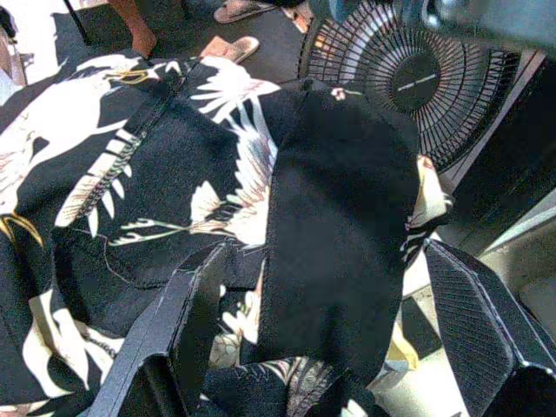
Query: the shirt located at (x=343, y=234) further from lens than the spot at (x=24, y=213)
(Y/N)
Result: Y.
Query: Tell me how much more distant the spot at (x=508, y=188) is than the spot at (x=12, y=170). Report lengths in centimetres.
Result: About 43.7 cm.
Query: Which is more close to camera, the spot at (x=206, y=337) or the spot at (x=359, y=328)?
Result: The spot at (x=206, y=337).
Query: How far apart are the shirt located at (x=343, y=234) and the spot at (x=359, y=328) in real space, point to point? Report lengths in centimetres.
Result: About 5.7 cm.
